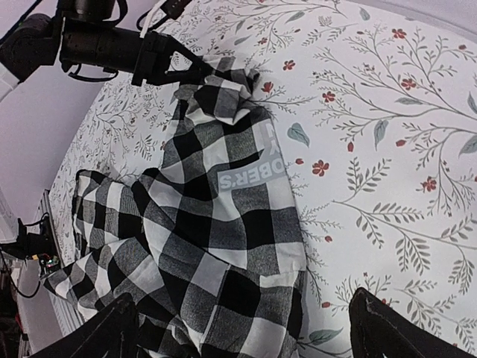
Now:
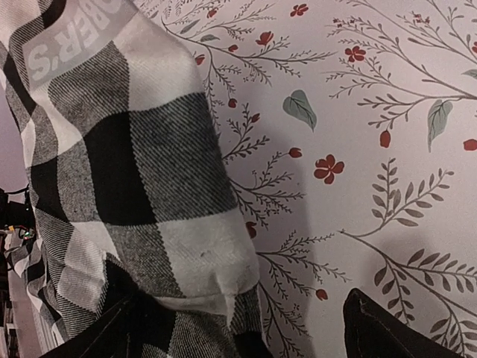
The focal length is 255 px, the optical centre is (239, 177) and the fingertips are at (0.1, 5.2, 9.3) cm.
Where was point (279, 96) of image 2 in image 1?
[283, 127]
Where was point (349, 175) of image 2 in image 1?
[332, 170]
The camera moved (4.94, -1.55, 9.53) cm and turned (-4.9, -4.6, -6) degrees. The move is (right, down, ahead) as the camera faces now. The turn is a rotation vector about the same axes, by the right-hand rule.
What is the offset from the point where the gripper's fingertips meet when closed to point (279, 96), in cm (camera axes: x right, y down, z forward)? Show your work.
In image 1: (283, 127)
Lens distortion: small
Corrected for the turn = (283, 127) rotated by (4.9, 4.6, 6) degrees = (312, 109)
Disparity in x = 312 − 279 = 33 px
Pixels from centre = 312 − 239 = 73 px
Depth = (focal length × move right − pixels from centre × move ahead) / disparity = (255 × 4.94 − 73 × 9.53) / 33 = (1259.7 − 695.69) / 33 = 564.01 / 33 = 17.1 cm
Right of the camera ≈ 2.8 cm
Down from the camera ≈ -5.7 cm
Offset = (right, down, depth) − fingertips = (2.8, -5.7, 17.1) − (0.1, 5.2, 9.3) = (2.7, -10.9, 7.8) cm
Is that point where the fingertips would close? no
